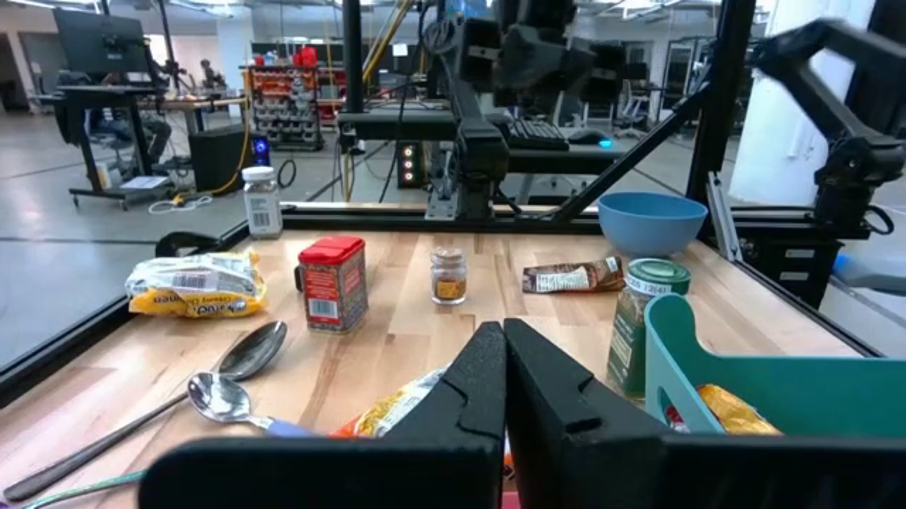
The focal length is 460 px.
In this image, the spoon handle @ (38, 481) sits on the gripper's left.
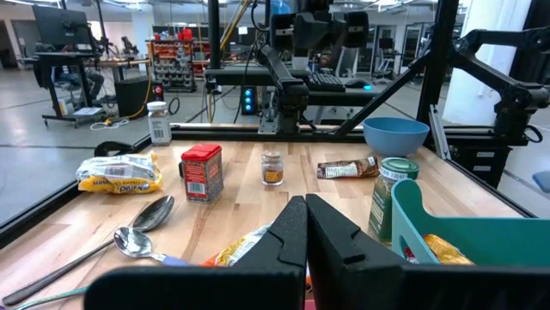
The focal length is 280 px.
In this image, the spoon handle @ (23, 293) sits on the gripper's left.
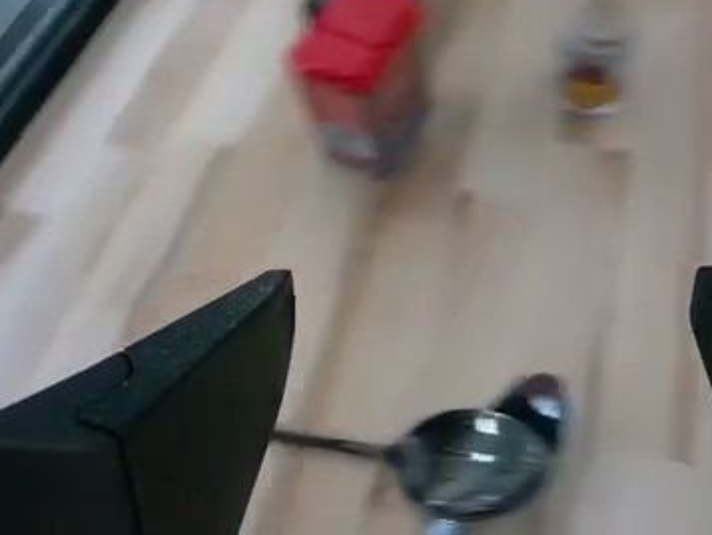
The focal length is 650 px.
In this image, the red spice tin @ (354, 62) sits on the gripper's left.
